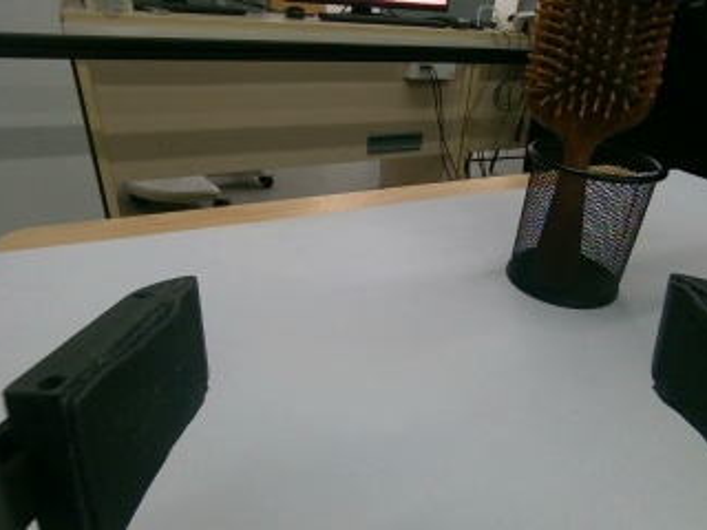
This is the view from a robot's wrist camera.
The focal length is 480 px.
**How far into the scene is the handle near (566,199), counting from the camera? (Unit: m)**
0.301m

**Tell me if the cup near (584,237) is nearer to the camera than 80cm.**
yes

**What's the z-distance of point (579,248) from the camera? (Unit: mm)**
311mm

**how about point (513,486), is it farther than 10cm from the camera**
yes

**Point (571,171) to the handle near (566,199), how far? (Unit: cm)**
1.9cm

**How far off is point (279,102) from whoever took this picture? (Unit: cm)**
142.7cm

